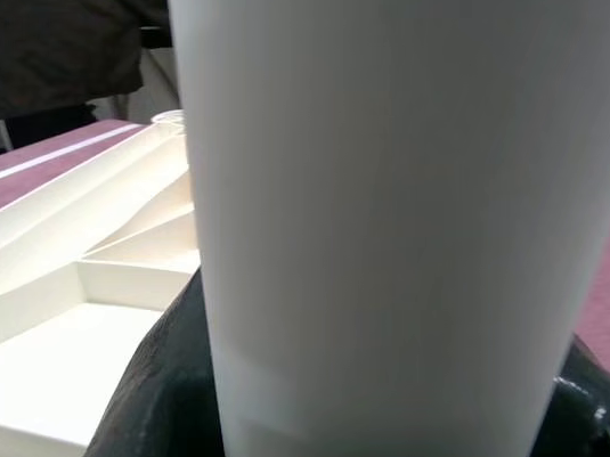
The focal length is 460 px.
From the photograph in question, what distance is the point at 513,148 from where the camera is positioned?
44 millimetres

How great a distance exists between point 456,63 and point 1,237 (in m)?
0.389

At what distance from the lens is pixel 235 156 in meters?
0.050

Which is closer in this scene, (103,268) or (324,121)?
(324,121)

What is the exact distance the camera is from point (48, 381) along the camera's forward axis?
0.831ft

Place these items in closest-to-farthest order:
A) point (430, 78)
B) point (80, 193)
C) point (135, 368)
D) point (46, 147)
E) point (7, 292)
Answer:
point (430, 78), point (135, 368), point (7, 292), point (80, 193), point (46, 147)

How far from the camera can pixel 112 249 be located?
30.3 centimetres

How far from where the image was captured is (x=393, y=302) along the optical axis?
51mm

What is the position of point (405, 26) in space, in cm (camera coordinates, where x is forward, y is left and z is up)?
(4.0, -0.9, 1.8)

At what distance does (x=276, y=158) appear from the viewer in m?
0.048

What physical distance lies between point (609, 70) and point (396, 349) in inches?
1.41

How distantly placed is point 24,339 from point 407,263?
30.5 centimetres

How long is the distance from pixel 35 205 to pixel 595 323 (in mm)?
424

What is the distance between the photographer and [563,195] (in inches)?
1.87

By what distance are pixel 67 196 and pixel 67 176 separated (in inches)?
0.75

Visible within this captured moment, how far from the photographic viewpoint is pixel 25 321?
0.935 feet

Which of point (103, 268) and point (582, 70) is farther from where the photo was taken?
point (103, 268)

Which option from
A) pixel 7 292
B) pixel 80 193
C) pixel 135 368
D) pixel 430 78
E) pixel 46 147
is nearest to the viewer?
pixel 430 78

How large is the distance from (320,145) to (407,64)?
0.011 m

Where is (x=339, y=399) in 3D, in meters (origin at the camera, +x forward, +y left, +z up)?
(0.058, -0.004, -0.021)

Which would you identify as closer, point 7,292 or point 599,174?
point 599,174

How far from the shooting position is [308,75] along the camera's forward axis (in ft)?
0.142

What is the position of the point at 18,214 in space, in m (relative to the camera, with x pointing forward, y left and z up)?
(0.360, 0.231, 0.011)
